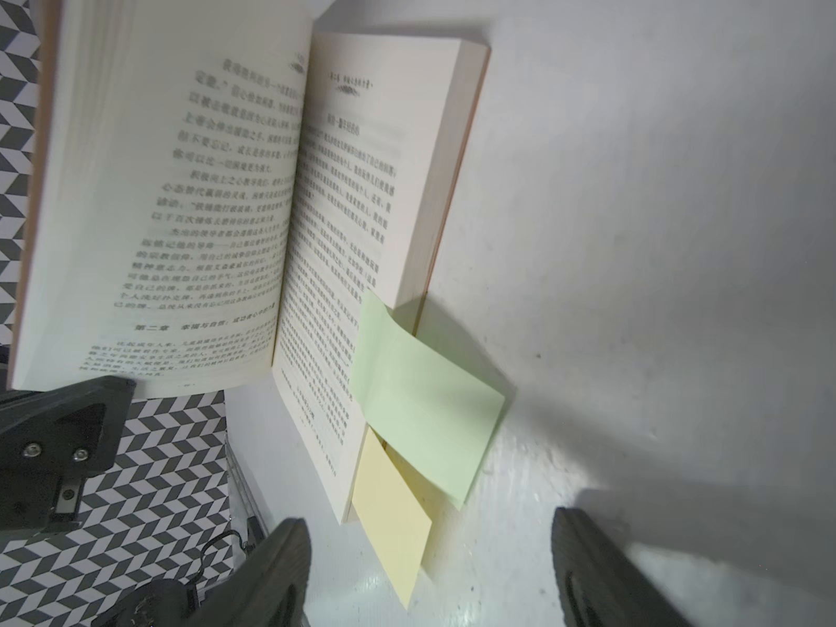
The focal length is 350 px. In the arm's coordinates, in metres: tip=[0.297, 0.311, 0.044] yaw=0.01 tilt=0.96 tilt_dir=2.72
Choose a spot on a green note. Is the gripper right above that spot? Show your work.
Green note: at (422, 401)
Where the gripper would land: (484, 479)
Gap right in the picture: about -0.028 m
Gap up in the picture: about 0.018 m
Picture right, in the arm's axes = (cos(yaw), sin(yaw)) = (cos(0.01), sin(0.01)) = (1.000, 0.010)
Picture up, in the arm's axes = (-sin(yaw), cos(yaw)) = (-0.010, 1.000)
Move = gap right * picture right + gap up * picture up = -0.028 * (1.000, 0.010) + 0.018 * (-0.010, 1.000) = (-0.028, 0.018) m
Goal = tip + move = (0.297, 0.311) + (-0.028, 0.018) = (0.269, 0.329) m
Distance to move = sqrt((-0.028)^2 + 0.018^2) = 0.033 m
Lined up (within 0.02 m)? 0.033 >= 0.02, so no
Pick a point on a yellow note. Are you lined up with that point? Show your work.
Yellow note: at (390, 521)
Where the gripper would land: (484, 479)
Gap right in the picture: about -0.051 m
Gap up in the picture: about -0.040 m
Picture right, in the arm's axes = (cos(yaw), sin(yaw)) = (cos(0.01), sin(0.01)) = (1.000, 0.010)
Picture up, in the arm's axes = (-sin(yaw), cos(yaw)) = (-0.010, 1.000)
Move = gap right * picture right + gap up * picture up = -0.051 * (1.000, 0.010) + (-0.040) * (-0.010, 1.000) = (-0.051, -0.041) m
Goal = tip + move = (0.297, 0.311) + (-0.051, -0.041) = (0.246, 0.270) m
Distance to move = sqrt((-0.051)^2 + (-0.041)^2) = 0.065 m
Lined up (within 0.02 m)? 0.065 >= 0.02, so no
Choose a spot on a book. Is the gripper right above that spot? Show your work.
Book: at (183, 207)
Where the gripper would land: (484, 479)
Gap right in the picture: about -0.113 m
Gap up in the picture: about 0.090 m
Picture right, in the arm's axes = (cos(yaw), sin(yaw)) = (cos(0.01), sin(0.01)) = (1.000, 0.010)
Picture up, in the arm's axes = (-sin(yaw), cos(yaw)) = (-0.010, 1.000)
Move = gap right * picture right + gap up * picture up = -0.113 * (1.000, 0.010) + 0.090 * (-0.010, 1.000) = (-0.114, 0.089) m
Goal = tip + move = (0.297, 0.311) + (-0.114, 0.089) = (0.183, 0.400) m
Distance to move = sqrt((-0.114)^2 + 0.089^2) = 0.145 m
Lined up (within 0.02 m)? 0.145 >= 0.02, so no
